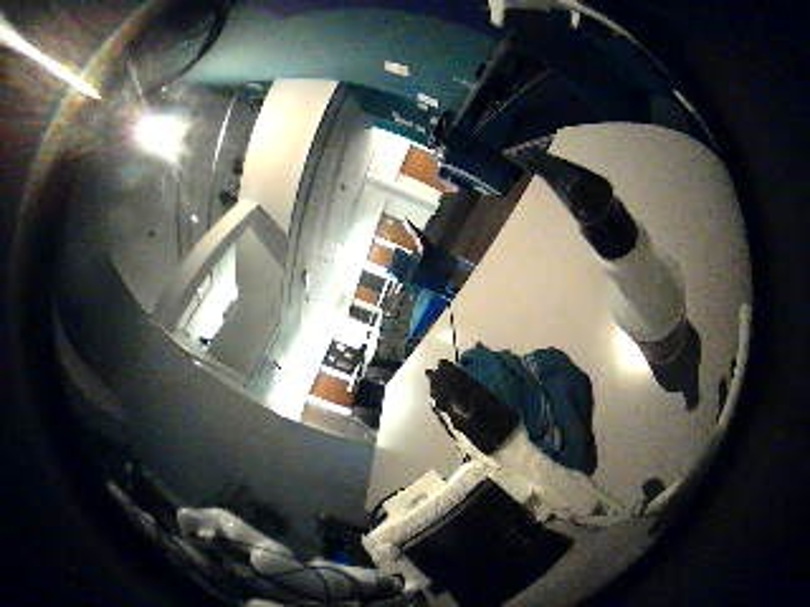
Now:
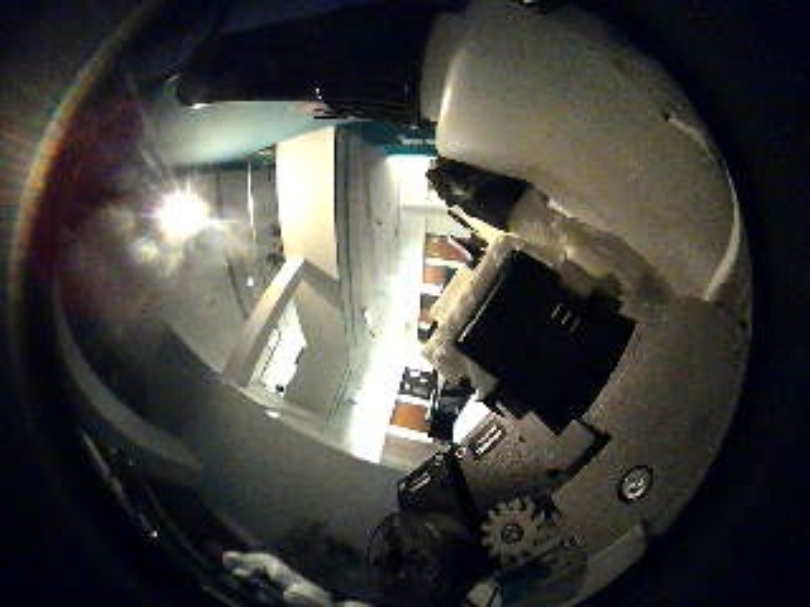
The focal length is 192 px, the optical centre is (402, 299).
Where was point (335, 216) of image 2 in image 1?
[304, 168]
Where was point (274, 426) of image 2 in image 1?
[199, 377]
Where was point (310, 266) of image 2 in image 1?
[261, 214]
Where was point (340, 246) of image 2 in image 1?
[299, 201]
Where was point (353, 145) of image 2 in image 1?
[346, 105]
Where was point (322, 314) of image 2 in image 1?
[262, 268]
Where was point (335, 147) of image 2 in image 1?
[329, 102]
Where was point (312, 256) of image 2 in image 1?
[267, 204]
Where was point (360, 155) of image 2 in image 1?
[349, 117]
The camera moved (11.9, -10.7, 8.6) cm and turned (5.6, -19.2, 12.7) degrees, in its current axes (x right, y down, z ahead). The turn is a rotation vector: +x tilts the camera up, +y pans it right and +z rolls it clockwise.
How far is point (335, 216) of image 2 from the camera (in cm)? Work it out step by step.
Match in image 1: (304, 168)
Lens distortion: too large to triangulate
Estimated depth ≈ 333.7 cm
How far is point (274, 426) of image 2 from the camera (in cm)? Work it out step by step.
Match in image 1: (199, 377)
Lens distortion: too large to triangulate
Estimated depth ≈ 178.0 cm
